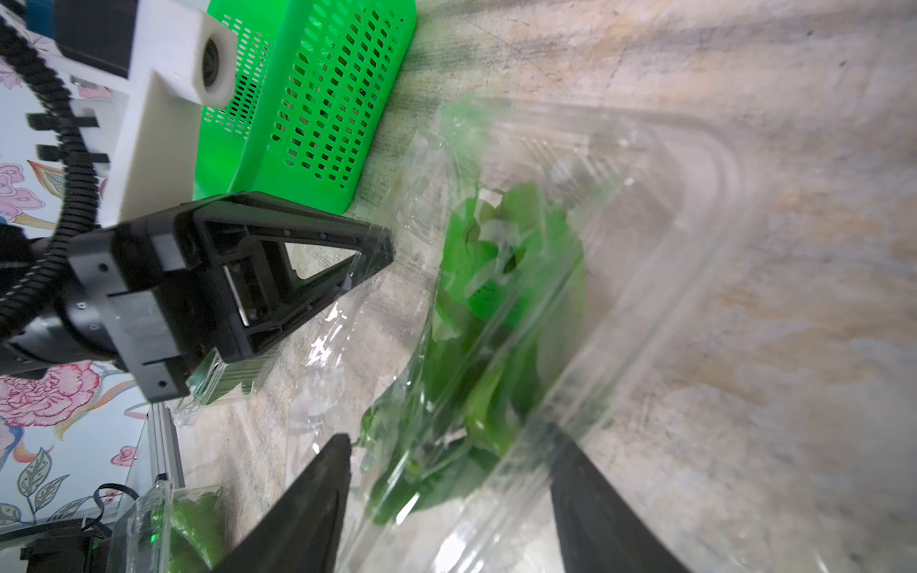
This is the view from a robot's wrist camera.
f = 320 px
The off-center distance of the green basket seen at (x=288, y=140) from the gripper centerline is 10.9 centimetres to the left.
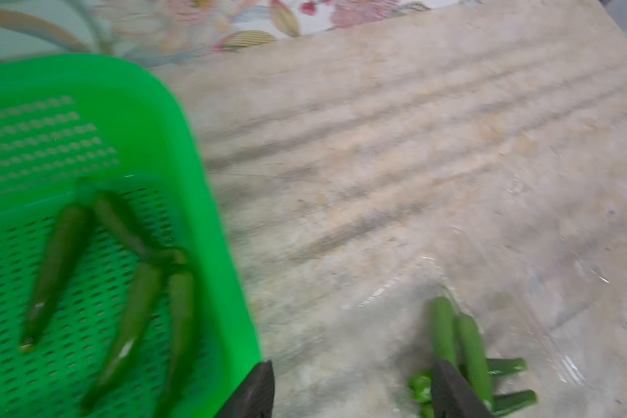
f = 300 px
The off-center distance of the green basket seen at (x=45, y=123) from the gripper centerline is 21.3 centimetres to the left.
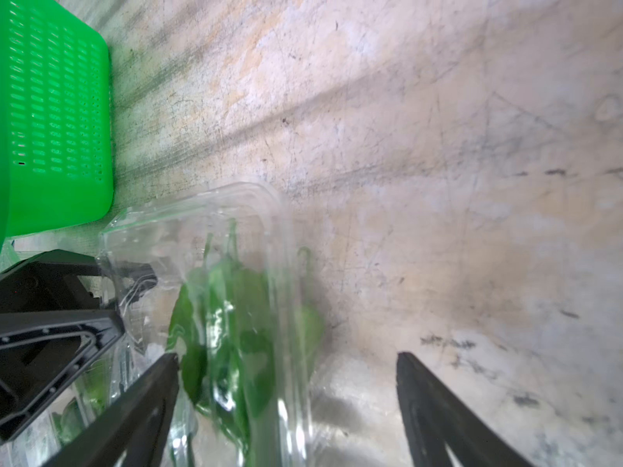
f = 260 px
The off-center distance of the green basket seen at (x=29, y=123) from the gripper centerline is 21.8 centimetres to the left.
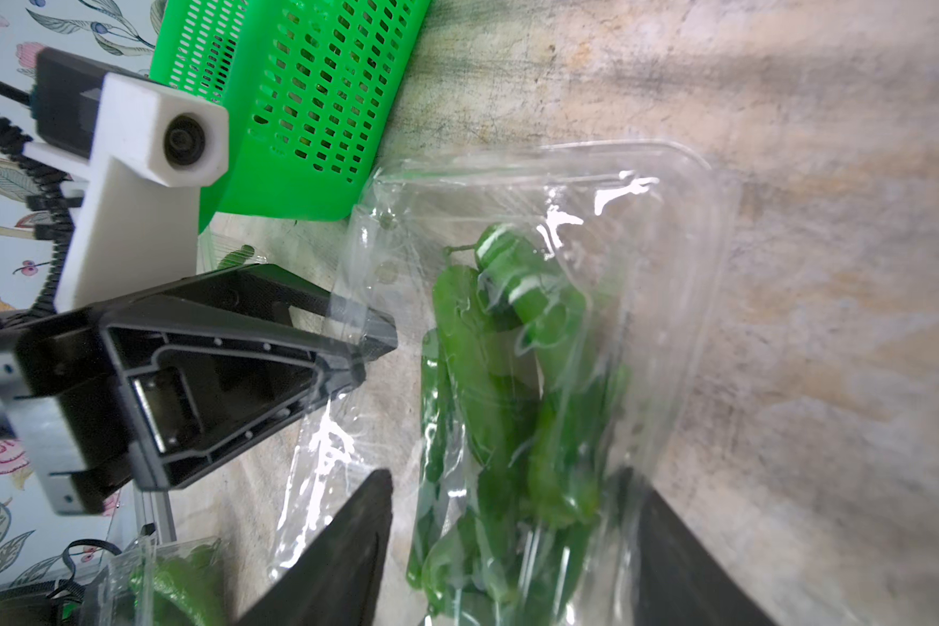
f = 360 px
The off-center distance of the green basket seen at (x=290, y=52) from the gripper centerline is 11.1 centimetres to the left.
